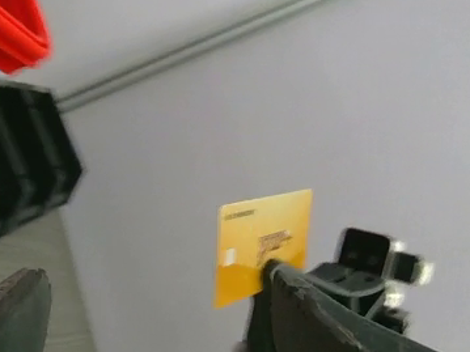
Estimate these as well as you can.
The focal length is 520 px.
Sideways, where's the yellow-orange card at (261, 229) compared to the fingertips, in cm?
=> 5.2cm right.
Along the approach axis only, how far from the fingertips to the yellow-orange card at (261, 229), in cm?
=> 8.7cm.
